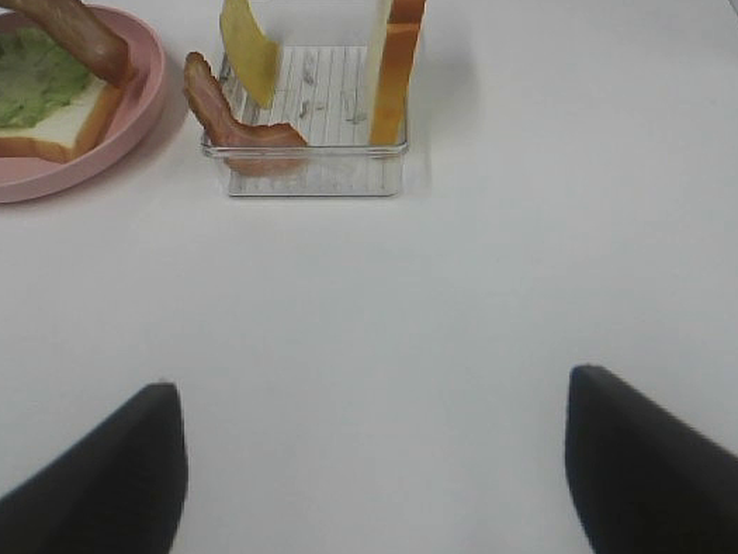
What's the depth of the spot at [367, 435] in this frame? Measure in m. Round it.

Approximately 0.37m.

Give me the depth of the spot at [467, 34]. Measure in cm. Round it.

The camera is 57cm from the spot at [467, 34].

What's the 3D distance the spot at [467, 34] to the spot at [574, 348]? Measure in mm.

300mm or so.

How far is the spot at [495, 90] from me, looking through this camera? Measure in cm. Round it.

That's 53cm.

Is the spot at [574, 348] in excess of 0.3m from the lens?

Yes

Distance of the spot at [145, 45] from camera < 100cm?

Yes

